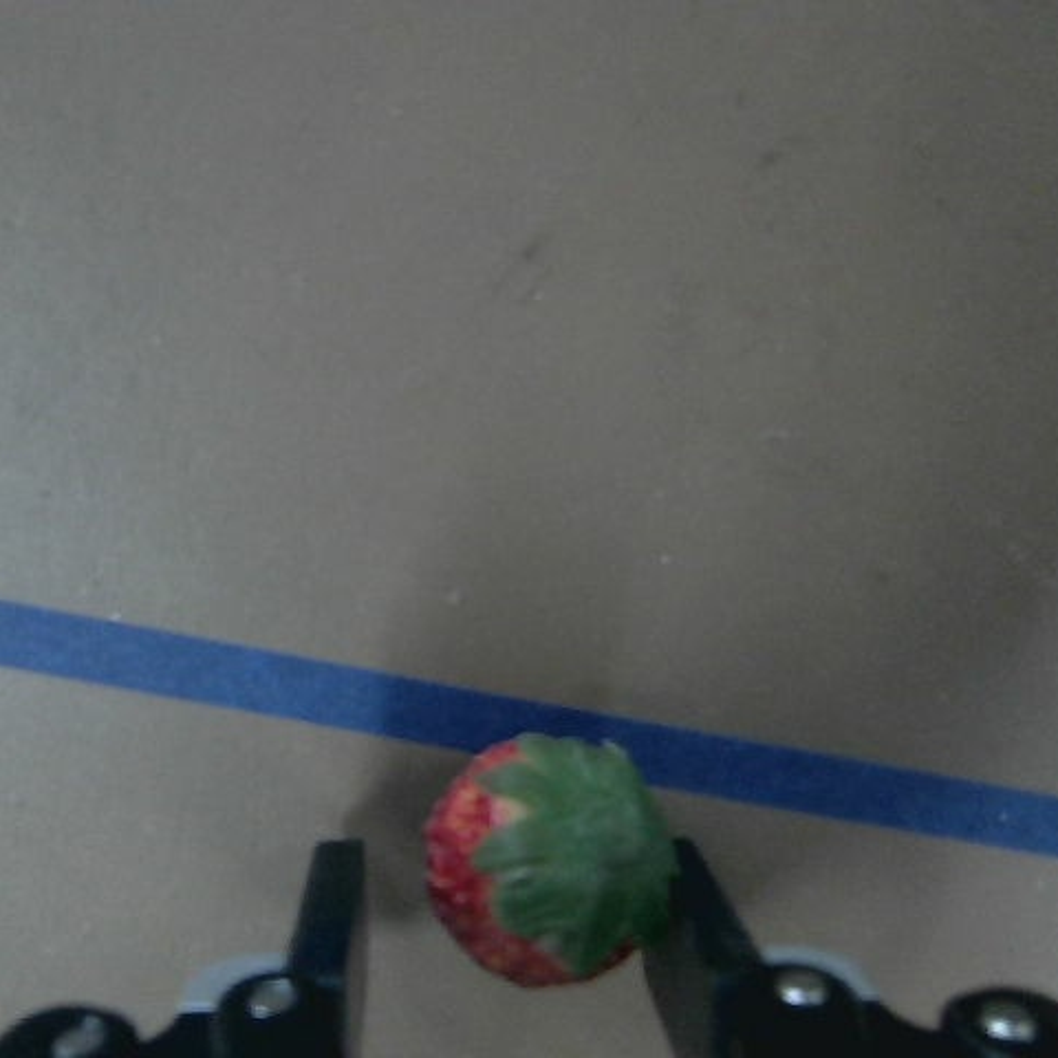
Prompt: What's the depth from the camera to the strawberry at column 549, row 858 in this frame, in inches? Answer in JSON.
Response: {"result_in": 4.8}

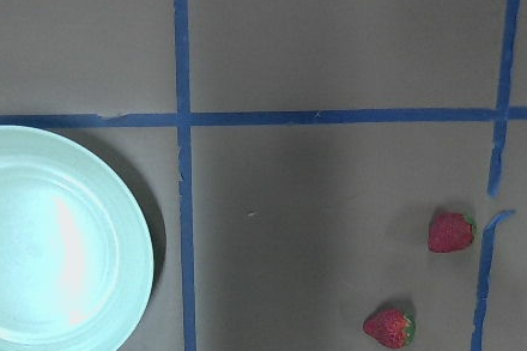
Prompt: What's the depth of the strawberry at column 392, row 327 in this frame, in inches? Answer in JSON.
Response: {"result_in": 17.2}

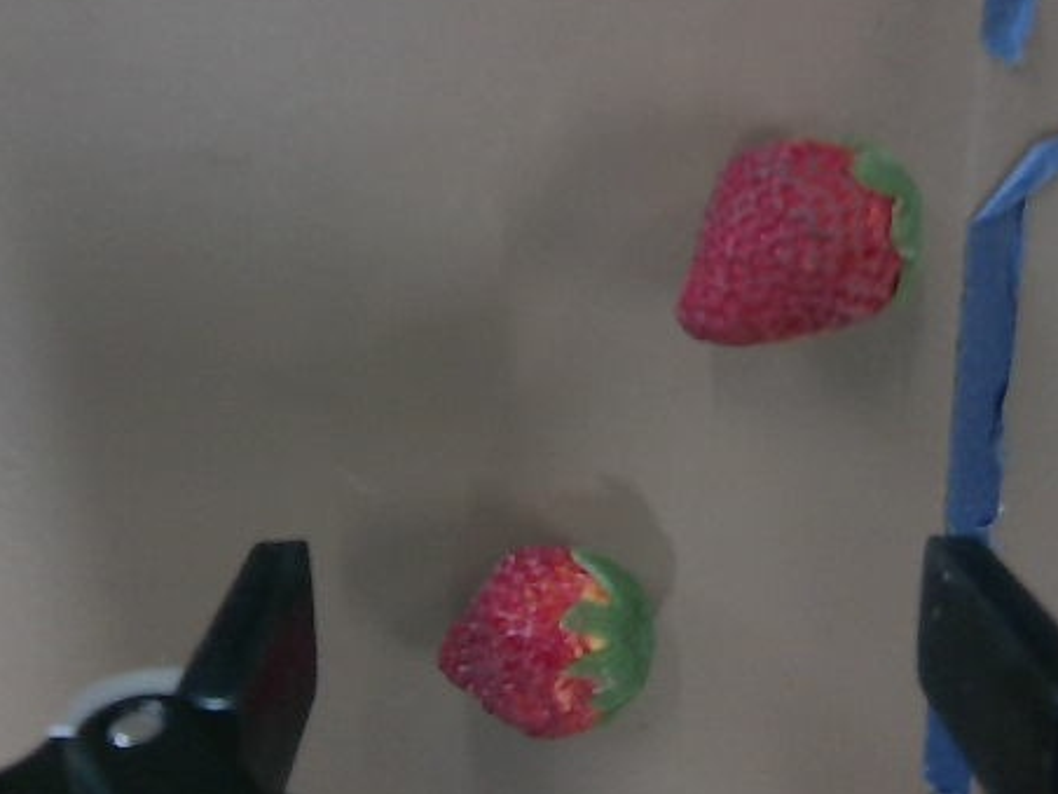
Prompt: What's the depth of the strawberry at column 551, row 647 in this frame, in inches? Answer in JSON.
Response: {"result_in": 7.0}

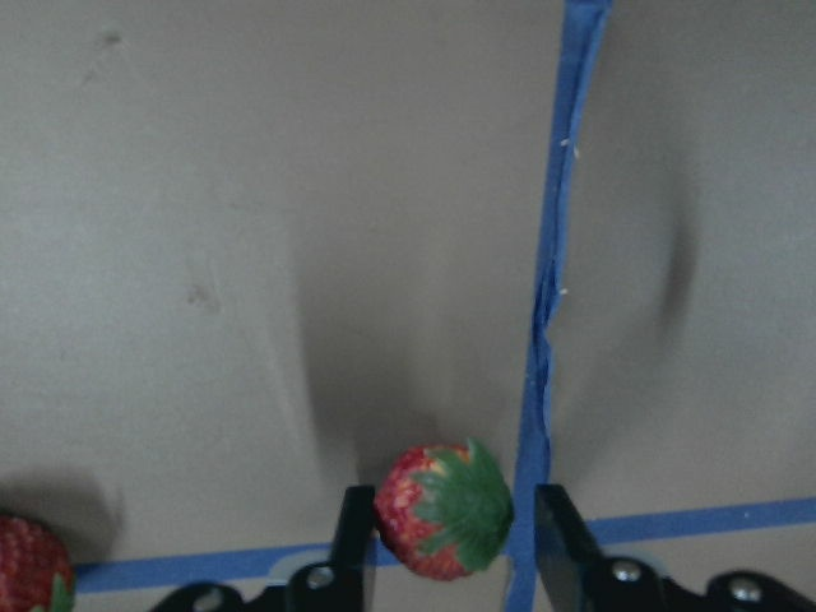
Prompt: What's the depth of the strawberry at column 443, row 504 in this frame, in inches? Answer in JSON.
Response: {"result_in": 5.5}

